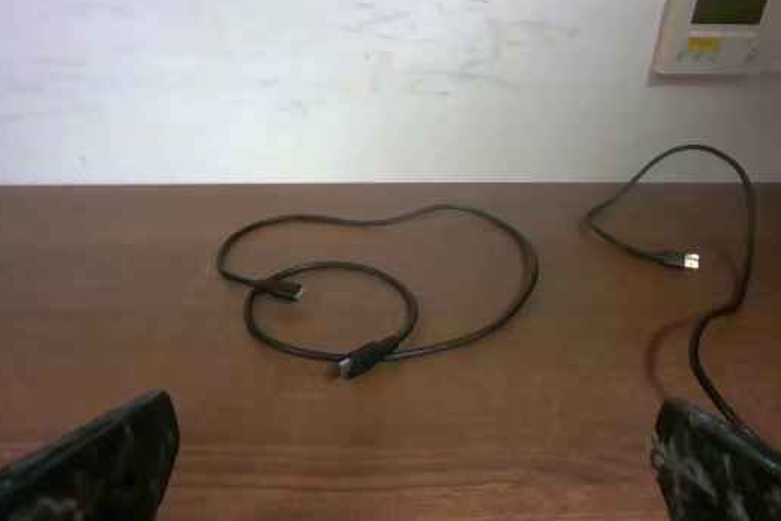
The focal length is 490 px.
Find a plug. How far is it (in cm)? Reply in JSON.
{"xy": [367, 356], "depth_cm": 33.9}
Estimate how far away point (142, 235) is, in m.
0.50
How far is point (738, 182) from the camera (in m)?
0.65
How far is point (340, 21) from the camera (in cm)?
52.6
